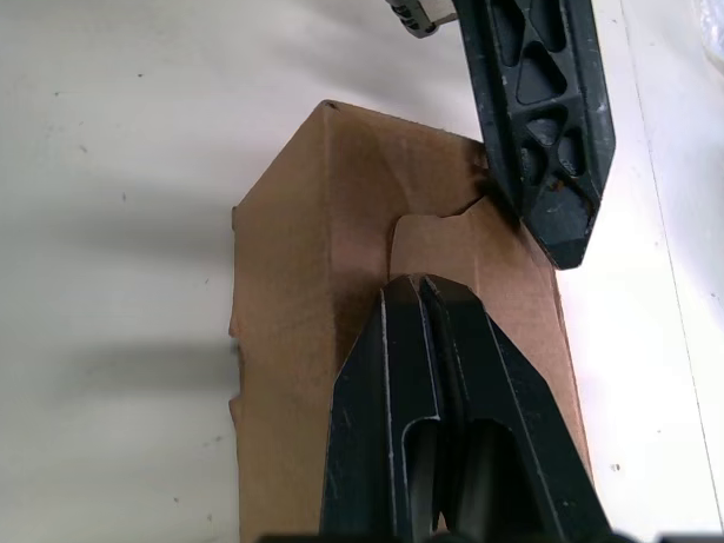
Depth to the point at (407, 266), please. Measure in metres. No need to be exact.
0.10 m

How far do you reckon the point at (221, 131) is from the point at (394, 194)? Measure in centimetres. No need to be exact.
8 cm

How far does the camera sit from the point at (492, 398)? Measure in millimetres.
61 mm

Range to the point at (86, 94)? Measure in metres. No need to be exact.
0.13 m

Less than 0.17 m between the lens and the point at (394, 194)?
Yes

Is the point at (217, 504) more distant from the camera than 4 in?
Yes

